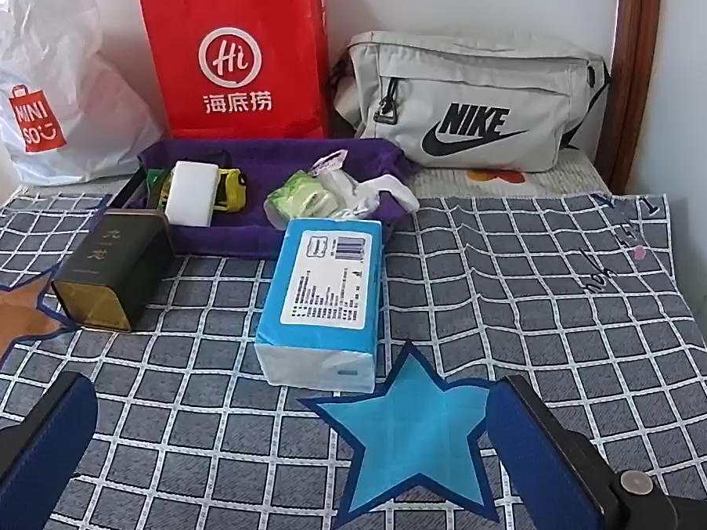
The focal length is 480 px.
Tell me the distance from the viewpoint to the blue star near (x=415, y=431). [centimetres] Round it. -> 33 centimetres
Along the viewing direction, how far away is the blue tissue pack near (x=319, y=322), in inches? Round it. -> 14 inches
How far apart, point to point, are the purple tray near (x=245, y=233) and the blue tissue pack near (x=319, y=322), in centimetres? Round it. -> 16 centimetres
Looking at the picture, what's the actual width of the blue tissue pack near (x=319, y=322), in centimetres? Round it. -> 9 centimetres
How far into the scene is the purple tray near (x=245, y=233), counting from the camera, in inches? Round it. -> 19 inches
